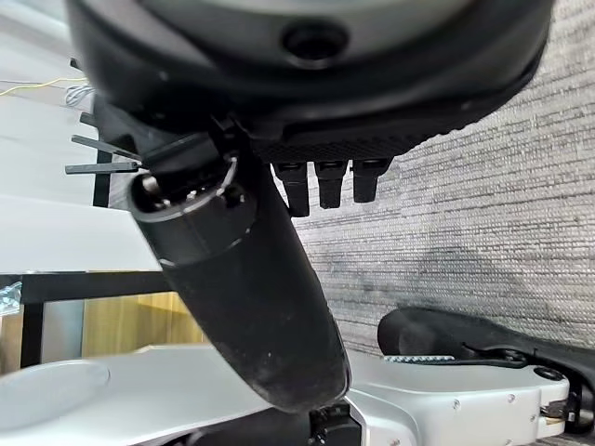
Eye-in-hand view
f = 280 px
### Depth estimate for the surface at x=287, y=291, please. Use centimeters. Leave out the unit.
6.8

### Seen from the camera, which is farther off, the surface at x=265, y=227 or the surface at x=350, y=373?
surface at x=350, y=373

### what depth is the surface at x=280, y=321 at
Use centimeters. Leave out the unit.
6.8

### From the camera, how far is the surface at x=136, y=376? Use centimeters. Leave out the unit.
12.6

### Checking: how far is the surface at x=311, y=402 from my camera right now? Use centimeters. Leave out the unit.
8.4

